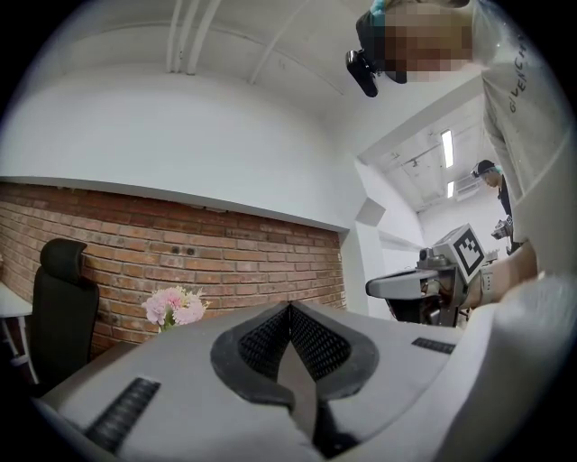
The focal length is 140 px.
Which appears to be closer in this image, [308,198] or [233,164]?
[233,164]

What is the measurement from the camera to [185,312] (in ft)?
0.655

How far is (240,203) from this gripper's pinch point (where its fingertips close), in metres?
0.599

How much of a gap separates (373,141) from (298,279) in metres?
1.390

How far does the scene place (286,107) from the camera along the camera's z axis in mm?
1236

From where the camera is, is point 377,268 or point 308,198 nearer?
point 308,198

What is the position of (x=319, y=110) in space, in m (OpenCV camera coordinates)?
(0.407, -1.733, 1.526)

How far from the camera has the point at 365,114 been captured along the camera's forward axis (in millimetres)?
1078

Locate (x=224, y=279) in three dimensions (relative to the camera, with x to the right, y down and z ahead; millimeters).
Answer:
(-322, 233, 597)

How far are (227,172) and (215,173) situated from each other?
6.5cm

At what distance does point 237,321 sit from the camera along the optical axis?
0.220 ft

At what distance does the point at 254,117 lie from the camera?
87.8 cm

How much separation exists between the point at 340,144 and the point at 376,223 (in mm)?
990

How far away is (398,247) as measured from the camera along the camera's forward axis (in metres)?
2.062

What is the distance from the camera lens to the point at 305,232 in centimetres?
96.8

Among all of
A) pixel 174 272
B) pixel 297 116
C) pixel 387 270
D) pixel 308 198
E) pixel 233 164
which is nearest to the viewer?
pixel 174 272

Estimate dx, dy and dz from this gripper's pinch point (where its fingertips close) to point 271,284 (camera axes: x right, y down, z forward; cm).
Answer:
(-11.5, 24.3, 60.6)

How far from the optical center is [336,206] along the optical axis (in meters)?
1.062

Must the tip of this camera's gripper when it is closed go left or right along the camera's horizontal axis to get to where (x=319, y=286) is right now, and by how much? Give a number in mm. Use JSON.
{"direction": "right", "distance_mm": 190}

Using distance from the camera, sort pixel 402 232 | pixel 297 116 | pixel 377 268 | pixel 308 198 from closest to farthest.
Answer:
pixel 308 198 → pixel 377 268 → pixel 297 116 → pixel 402 232

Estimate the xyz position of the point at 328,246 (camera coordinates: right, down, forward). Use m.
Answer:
(0.301, 0.123, 1.056)

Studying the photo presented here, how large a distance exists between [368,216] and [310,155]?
739mm

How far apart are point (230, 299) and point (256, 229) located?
1.310 ft

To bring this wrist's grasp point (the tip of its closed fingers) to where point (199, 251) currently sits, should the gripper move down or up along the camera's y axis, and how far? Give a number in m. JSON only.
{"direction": "down", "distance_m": 0.042}

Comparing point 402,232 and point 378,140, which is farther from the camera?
point 402,232

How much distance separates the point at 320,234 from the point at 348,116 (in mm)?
1517

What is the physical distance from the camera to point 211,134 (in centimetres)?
62.6
